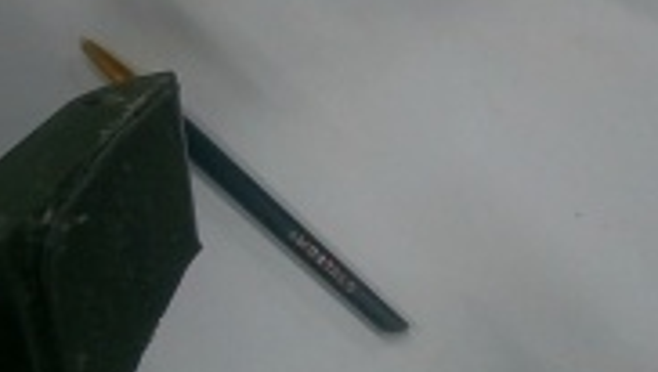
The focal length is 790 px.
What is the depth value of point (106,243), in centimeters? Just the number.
8.1

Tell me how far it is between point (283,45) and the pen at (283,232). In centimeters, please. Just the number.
6.9

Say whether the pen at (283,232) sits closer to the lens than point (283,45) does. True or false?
True.

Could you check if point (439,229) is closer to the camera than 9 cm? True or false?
False.

